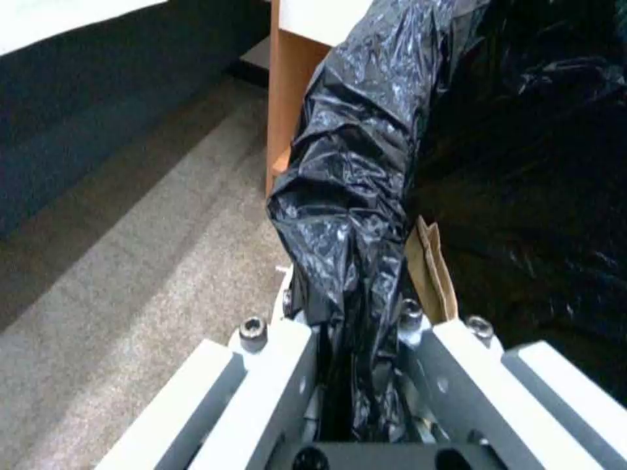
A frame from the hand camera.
Report the depth value at the bin at (x=522, y=215). Answer: 20.8 cm.
Give me the range from the camera to the spot at (x=53, y=225). Answer: 59.1 cm.
Please tell me the depth of the spot at (x=48, y=380) as seen from the camera. Answer: 43.2 cm.
what is distance between the spot at (x=477, y=280) and the bin at (x=522, y=215) Answer: 4.3 cm.
